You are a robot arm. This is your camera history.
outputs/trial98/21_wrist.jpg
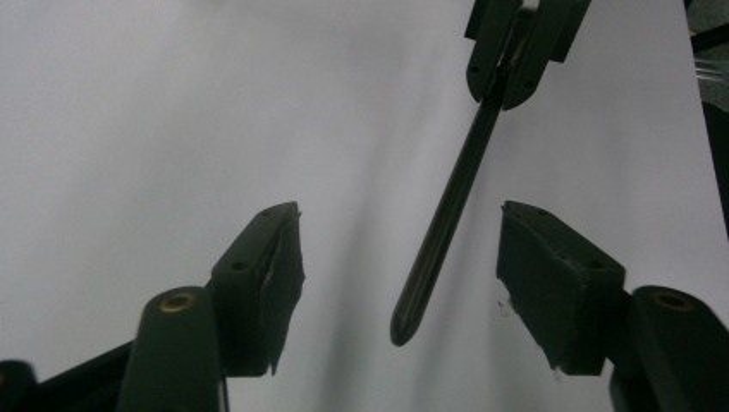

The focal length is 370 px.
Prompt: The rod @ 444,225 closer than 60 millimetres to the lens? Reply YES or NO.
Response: NO

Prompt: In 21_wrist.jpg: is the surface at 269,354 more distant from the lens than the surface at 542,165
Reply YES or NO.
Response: NO

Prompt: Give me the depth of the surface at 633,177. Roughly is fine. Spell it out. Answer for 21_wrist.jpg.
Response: One hundred eighty-five millimetres

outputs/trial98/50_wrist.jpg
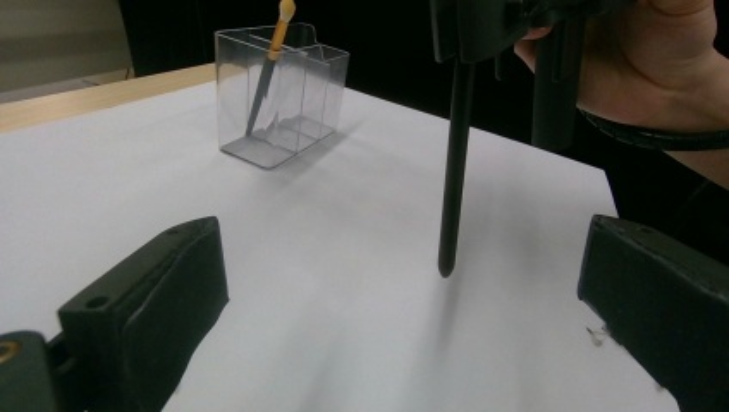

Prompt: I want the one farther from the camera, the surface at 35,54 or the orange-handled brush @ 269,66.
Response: The surface at 35,54

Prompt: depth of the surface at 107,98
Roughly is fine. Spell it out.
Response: Four hundred sixteen millimetres

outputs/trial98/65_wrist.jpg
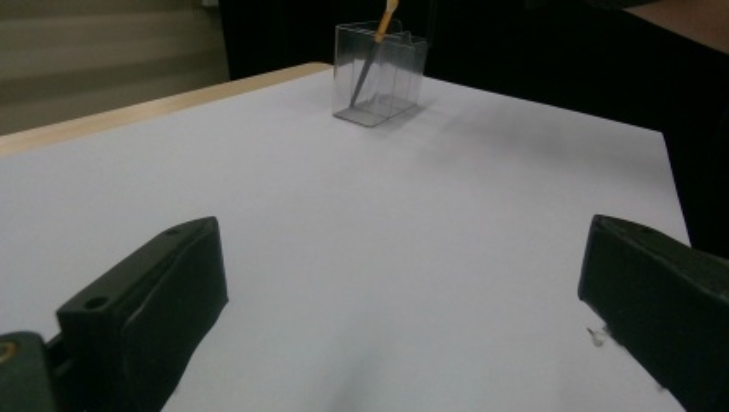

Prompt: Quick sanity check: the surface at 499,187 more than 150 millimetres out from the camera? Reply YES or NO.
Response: YES

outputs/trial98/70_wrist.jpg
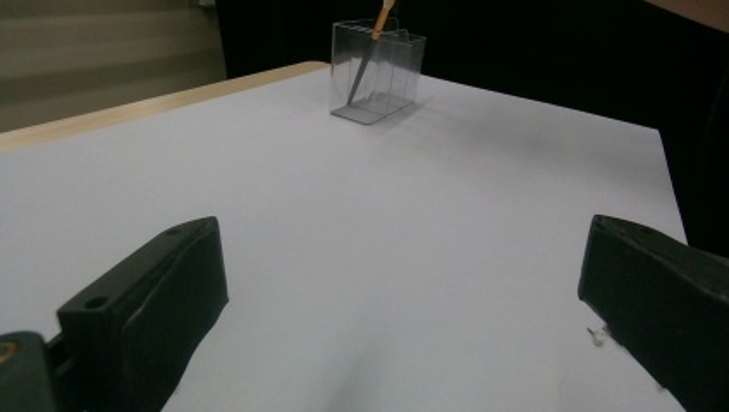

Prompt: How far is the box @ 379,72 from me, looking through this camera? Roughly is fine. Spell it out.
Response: Four hundred five millimetres

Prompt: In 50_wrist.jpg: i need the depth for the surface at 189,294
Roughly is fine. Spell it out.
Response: Seventy-five millimetres

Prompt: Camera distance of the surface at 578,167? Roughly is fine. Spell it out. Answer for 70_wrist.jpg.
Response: Three hundred ninety-four millimetres

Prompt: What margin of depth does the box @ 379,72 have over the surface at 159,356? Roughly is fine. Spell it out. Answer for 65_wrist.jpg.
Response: Three hundred thirty-four millimetres

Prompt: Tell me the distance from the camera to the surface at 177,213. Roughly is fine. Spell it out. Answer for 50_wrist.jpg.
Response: Two hundred fifty-seven millimetres

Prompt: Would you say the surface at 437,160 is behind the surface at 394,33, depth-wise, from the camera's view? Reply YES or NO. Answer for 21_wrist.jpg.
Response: NO

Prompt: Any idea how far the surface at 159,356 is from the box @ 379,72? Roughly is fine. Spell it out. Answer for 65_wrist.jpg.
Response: Three hundred seventy-eight millimetres

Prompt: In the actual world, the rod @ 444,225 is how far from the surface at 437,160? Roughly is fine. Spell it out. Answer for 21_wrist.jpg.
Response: Eighty millimetres

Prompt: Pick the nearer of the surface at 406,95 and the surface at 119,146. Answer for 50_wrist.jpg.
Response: The surface at 119,146

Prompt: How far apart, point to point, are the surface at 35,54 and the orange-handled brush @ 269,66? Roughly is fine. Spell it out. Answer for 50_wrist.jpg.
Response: One thousand four hundred forty-two millimetres

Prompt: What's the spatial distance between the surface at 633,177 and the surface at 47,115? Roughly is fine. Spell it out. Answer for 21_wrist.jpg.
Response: Three hundred three millimetres

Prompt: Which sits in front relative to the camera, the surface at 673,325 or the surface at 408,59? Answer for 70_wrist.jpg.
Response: The surface at 673,325

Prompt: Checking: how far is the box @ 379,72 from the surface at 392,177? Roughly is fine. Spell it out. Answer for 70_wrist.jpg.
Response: One hundred thirty-nine millimetres

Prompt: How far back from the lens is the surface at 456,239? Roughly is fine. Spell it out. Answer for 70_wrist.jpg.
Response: Two hundred sixty-seven millimetres

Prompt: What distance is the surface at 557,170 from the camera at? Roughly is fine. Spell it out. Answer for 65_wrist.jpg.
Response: Three hundred eighty-five millimetres

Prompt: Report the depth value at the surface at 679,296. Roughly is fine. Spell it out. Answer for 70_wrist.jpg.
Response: Sixty-five millimetres

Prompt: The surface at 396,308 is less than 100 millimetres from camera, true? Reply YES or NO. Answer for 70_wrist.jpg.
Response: NO

